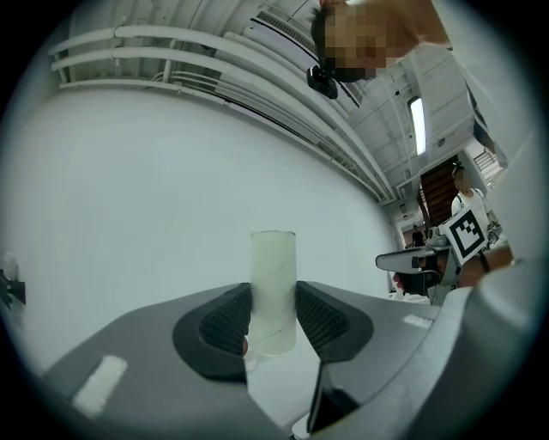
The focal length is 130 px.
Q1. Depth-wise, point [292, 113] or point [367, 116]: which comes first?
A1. Point [292, 113]

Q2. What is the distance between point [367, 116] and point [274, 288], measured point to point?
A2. Approximately 219 centimetres

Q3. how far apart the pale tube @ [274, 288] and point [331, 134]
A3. Approximately 154 centimetres

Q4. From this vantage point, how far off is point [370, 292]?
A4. Approximately 113 centimetres

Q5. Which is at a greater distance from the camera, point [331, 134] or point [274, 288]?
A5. Point [331, 134]

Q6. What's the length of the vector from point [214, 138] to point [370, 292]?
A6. Approximately 201 centimetres

